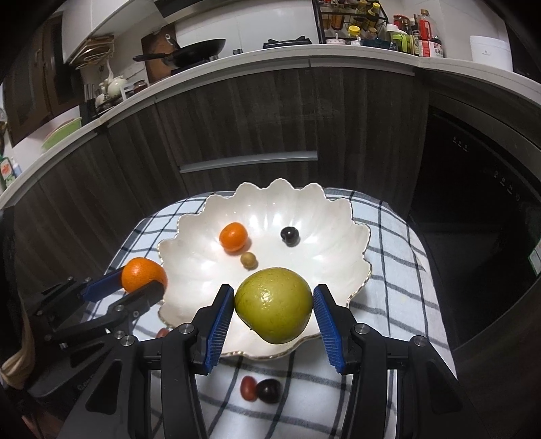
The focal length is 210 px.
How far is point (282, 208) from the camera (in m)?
0.345
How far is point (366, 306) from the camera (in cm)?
22.7
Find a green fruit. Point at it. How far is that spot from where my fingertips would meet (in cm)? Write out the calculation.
Where the fingertips would meet: at (275, 290), depth ≈ 12.9 cm
Green fruit: at (274, 306), depth ≈ 10.2 cm
Ahead = object depth - fingertip depth = 10.2 - 12.9 = -2.7 cm
Right of the fingertips ≈ -0.1 cm
Down from the fingertips ≈ 0.1 cm
Straight-line distance = √(ahead² + right² + down²) = √((-2.7)² + (-0.1)² + 0.1²) = 2.7 cm
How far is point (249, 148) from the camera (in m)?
0.718
